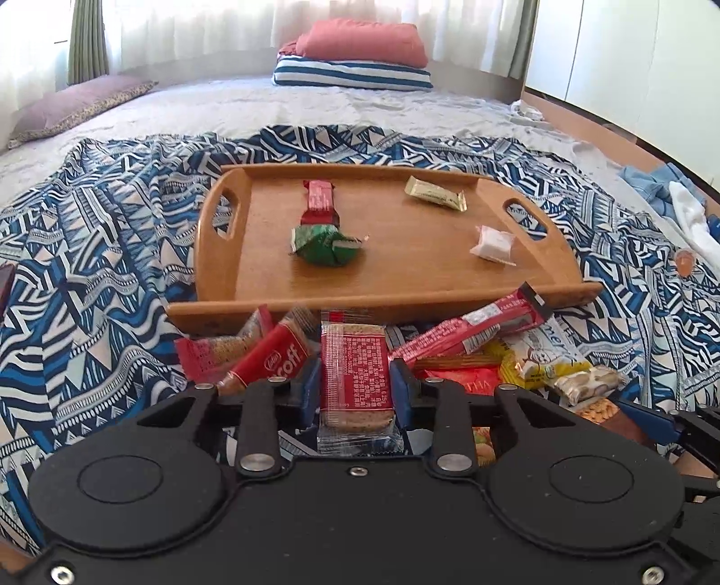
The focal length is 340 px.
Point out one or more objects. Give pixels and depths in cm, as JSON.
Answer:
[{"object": "red biscuit pack", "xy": [354, 369], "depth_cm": 14.7}]

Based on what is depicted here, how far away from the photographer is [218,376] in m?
0.17

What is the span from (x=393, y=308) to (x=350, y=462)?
0.550 ft

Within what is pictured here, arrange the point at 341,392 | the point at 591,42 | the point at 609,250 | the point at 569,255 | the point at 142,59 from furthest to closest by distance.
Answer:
the point at 142,59, the point at 591,42, the point at 609,250, the point at 569,255, the point at 341,392

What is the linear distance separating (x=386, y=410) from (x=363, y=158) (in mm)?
440

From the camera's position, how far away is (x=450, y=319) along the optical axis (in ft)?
0.80

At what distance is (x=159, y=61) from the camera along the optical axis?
1162 mm

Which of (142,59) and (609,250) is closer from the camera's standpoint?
(609,250)

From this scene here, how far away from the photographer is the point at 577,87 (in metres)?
0.98

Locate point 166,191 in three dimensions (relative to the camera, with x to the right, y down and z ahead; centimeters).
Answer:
(-23.7, -11.4, 35.6)

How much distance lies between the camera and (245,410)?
8.0 centimetres

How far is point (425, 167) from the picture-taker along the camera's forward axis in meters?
0.51

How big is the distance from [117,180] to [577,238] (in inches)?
26.04

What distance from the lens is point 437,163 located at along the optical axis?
1.749 feet

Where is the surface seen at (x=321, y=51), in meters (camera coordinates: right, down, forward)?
(-0.142, -0.908, 1.083)

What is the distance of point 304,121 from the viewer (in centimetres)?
67.1

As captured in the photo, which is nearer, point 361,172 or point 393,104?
point 361,172

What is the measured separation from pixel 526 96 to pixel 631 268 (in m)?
1.45
